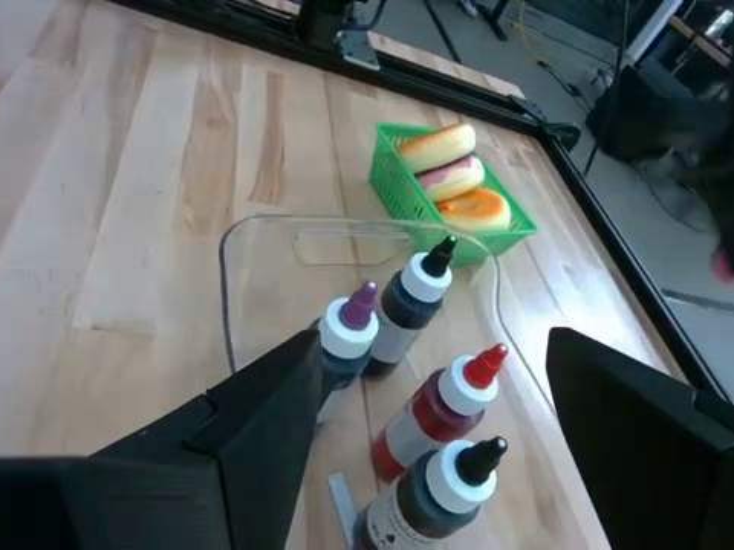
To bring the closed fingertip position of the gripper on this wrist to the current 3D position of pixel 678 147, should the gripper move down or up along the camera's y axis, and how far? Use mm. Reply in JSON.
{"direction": "up", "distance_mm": 99}

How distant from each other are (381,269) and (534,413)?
16.9 cm

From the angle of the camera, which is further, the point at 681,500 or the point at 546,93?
the point at 546,93

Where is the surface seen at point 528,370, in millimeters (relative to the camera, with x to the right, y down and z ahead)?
(136, 80, 410)

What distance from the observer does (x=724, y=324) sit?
2368 mm

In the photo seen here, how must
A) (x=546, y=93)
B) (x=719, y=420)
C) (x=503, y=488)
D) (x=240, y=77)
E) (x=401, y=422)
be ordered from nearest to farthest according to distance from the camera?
(x=719, y=420) → (x=401, y=422) → (x=503, y=488) → (x=240, y=77) → (x=546, y=93)

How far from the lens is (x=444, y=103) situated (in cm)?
69.3

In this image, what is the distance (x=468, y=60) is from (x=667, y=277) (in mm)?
1937

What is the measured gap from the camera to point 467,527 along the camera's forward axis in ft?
0.985

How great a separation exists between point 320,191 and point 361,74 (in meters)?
0.258

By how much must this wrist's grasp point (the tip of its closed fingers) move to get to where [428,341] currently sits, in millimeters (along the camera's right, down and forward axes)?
(32, 35, 283)

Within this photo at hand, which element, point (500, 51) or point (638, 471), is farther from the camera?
point (500, 51)

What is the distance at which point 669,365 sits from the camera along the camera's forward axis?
488 mm

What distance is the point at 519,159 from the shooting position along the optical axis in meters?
0.679

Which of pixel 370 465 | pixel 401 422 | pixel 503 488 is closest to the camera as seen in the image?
pixel 401 422

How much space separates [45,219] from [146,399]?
14.7cm

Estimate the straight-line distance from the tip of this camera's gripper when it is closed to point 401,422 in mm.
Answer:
179

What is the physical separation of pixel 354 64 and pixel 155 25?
229mm

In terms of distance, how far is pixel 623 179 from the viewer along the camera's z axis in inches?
123.05

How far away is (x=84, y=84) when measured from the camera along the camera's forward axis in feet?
1.441

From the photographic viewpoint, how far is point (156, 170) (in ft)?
1.324

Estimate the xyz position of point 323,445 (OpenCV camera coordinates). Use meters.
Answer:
(-0.026, 0.103, 0.303)

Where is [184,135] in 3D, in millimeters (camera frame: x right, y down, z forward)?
(-159, -123, 445)

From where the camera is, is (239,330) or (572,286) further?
(572,286)

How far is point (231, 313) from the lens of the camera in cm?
34.1

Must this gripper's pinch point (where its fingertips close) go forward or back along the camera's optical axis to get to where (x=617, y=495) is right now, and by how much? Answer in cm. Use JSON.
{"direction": "back", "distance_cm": 3.0}

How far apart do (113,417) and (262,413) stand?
0.239 meters
